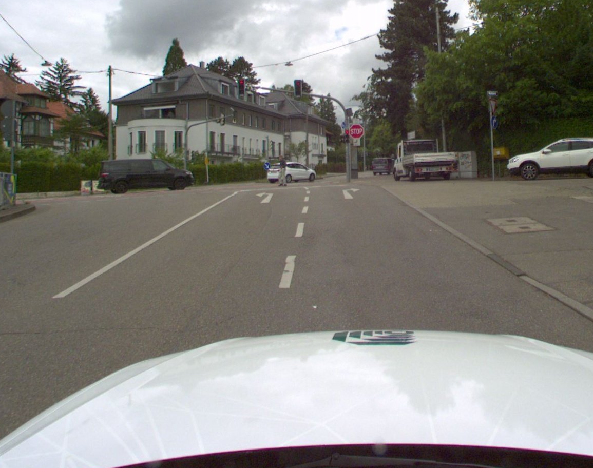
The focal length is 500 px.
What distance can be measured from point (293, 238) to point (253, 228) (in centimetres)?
142

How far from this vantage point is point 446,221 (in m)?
9.42

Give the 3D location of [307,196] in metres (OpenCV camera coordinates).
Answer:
(0.42, -1.23, 16.26)

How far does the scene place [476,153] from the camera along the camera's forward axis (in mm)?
25396

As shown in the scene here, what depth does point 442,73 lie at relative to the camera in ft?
76.7

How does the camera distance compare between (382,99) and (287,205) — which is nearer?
(287,205)

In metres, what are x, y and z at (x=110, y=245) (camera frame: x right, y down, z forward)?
(-3.00, 0.11, 8.97)

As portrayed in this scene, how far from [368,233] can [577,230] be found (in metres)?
3.43

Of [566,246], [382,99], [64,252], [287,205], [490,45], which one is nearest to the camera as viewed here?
[566,246]

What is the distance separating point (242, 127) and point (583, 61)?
48.3m

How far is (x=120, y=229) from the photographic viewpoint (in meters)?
10.8

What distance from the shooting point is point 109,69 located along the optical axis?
40.2 m

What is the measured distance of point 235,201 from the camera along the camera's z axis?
52.4 ft

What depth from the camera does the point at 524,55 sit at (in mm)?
20846

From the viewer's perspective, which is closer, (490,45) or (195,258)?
(195,258)

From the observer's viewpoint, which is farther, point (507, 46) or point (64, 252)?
point (507, 46)

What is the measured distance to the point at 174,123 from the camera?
5561cm

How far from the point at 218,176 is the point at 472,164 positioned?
29519 mm

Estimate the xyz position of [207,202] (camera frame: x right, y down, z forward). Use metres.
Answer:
(-2.69, -1.04, 16.32)

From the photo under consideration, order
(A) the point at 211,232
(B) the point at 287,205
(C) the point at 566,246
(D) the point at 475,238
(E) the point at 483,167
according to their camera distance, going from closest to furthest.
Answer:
(C) the point at 566,246, (D) the point at 475,238, (A) the point at 211,232, (B) the point at 287,205, (E) the point at 483,167

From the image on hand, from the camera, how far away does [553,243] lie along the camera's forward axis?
22.4 ft

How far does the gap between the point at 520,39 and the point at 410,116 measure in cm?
1409

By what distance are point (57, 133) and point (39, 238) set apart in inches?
2226
